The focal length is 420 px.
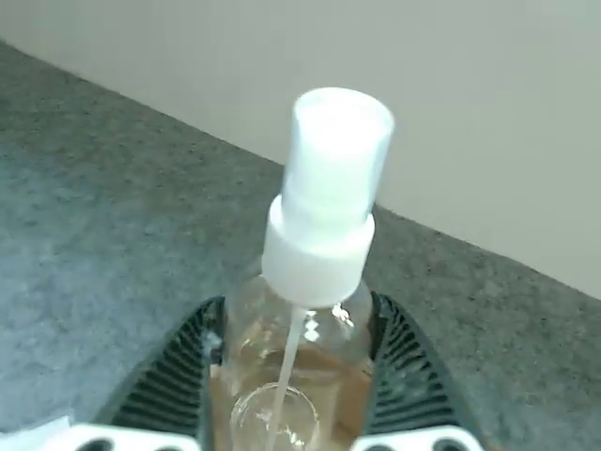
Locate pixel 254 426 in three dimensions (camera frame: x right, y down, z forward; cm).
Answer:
(-1.6, 5.6, 12.0)

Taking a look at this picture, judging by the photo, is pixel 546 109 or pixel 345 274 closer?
pixel 345 274

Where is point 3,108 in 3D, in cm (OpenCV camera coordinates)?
(-25.6, -9.8, 35.1)

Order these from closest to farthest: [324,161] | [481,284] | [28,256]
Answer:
[324,161], [28,256], [481,284]

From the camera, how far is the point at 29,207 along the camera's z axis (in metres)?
0.27

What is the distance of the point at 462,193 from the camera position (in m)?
0.28

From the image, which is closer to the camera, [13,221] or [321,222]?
[321,222]

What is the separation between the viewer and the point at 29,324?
211 millimetres

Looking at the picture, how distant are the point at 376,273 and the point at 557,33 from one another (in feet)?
0.53

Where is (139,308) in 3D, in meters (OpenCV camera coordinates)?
(-0.091, 0.044, 0.226)

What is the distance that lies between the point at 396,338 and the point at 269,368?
0.106 feet

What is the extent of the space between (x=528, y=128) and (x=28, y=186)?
317 millimetres

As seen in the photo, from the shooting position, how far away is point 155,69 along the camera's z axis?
1.179 feet

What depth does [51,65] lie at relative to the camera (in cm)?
41.9

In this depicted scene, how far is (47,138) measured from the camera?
0.33 meters

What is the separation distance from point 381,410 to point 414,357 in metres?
0.02

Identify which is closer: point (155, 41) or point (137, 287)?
point (137, 287)

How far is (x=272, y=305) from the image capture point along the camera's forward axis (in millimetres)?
100

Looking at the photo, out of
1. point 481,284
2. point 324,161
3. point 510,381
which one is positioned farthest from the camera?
point 481,284

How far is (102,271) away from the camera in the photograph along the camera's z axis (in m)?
0.24

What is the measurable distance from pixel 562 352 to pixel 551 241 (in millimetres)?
70

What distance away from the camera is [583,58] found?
210 millimetres

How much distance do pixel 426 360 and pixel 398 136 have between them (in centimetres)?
21.3
